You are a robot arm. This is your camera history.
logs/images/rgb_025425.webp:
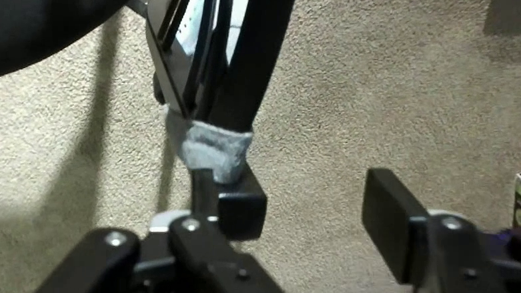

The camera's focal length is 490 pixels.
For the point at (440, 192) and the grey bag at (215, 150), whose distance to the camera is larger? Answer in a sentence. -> From the camera's viewpoint, the farther of the point at (440, 192) and the grey bag at (215, 150) is the point at (440, 192).
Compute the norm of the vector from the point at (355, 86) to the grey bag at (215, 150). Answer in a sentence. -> The Euclidean distance from the point at (355, 86) to the grey bag at (215, 150) measures 0.981 m.
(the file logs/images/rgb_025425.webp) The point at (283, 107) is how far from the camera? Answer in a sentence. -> The picture puts the point at (283, 107) at a depth of 1.172 m.
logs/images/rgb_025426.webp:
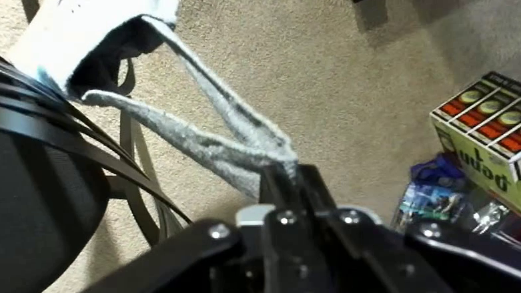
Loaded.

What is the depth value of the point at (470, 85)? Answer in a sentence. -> The estimated depth of the point at (470, 85) from the camera is 1.561 m.
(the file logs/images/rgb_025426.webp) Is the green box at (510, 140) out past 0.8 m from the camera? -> yes
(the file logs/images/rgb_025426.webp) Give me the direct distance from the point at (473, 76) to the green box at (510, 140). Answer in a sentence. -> Measured point to point, the point at (473, 76) and the green box at (510, 140) are 0.285 m apart.
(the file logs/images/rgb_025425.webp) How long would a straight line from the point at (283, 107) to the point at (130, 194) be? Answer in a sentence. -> The vector from the point at (283, 107) to the point at (130, 194) has a length of 0.443 m.
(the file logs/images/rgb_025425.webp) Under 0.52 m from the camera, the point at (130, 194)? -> no
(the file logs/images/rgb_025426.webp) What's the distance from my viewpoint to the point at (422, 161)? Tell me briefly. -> The camera depth at the point at (422, 161) is 1.658 m.
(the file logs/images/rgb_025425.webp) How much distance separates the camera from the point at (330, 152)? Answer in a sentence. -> The point at (330, 152) has a depth from the camera of 1.238 m.
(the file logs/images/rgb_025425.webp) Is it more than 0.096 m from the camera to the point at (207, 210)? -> yes
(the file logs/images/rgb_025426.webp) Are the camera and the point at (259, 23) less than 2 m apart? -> yes
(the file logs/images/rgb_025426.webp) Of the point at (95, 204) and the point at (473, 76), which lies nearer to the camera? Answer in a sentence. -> Out of the point at (95, 204) and the point at (473, 76), closest to the camera is the point at (95, 204).
